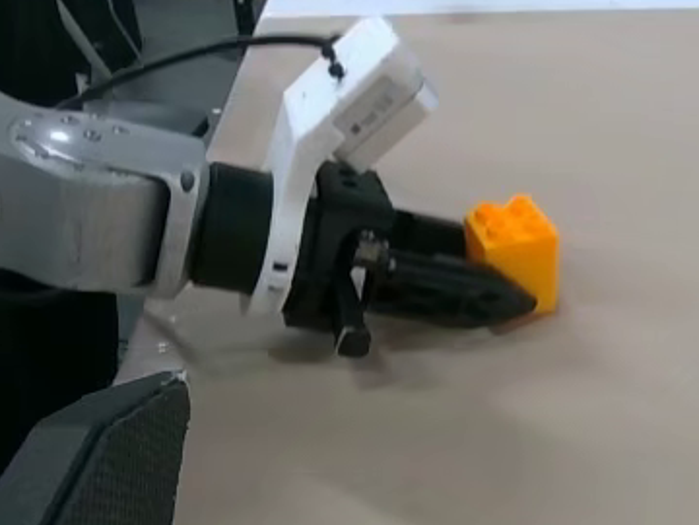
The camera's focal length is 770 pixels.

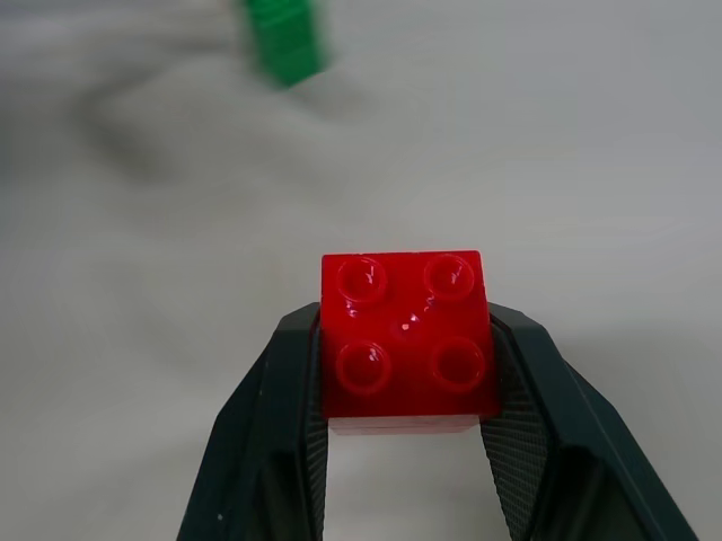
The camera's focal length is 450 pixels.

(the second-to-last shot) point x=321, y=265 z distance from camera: 279 millimetres
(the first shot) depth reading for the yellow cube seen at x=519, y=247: 300 millimetres
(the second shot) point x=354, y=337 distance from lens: 80 millimetres
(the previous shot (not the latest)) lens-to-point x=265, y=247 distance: 273 millimetres
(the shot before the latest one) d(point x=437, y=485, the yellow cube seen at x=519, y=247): 101 millimetres
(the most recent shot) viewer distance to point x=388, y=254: 84 millimetres
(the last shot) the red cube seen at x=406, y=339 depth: 79 millimetres
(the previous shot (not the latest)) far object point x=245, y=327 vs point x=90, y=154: point x=245, y=327
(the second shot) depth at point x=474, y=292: 81 millimetres
